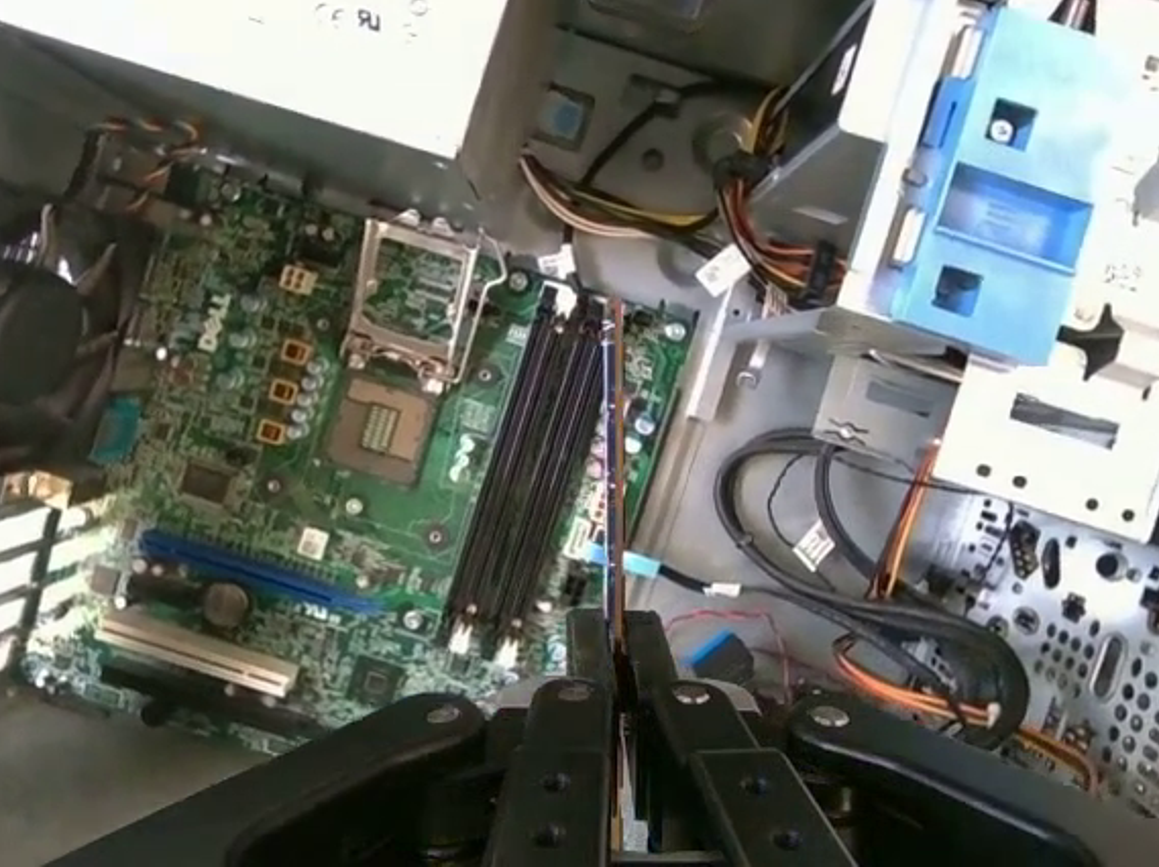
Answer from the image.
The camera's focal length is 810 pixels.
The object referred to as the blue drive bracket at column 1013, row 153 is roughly 8.2 centimeters long.
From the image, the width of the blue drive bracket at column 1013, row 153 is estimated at 4.5 centimeters.
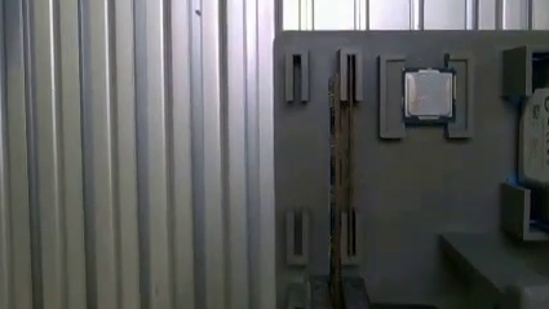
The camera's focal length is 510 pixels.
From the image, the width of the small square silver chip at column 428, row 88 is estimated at 3.3 centimeters.
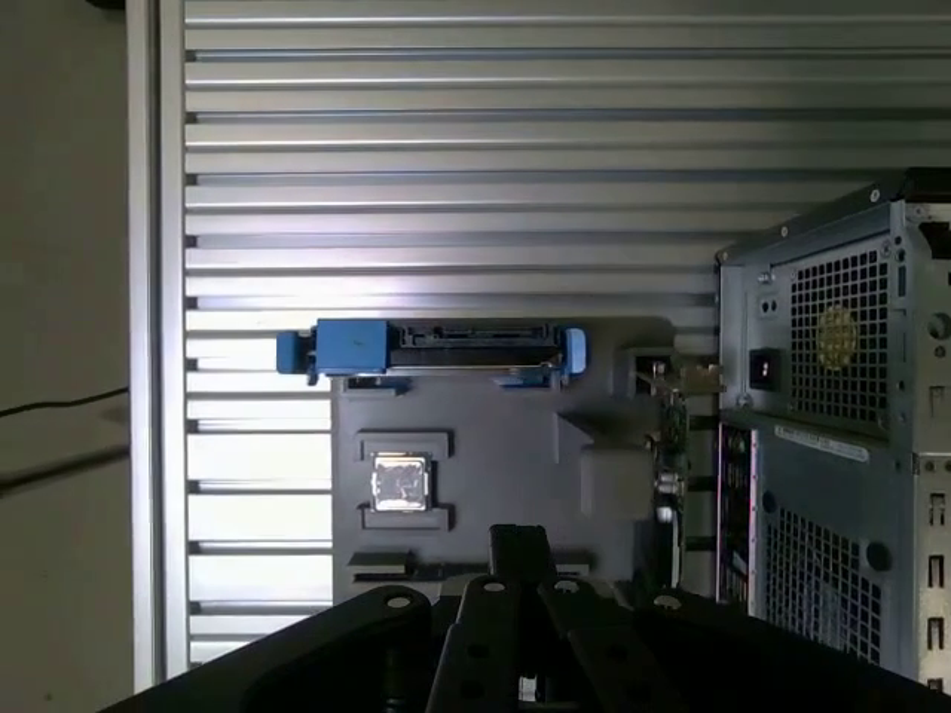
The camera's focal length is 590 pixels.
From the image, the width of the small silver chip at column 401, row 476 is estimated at 3.4 centimeters.
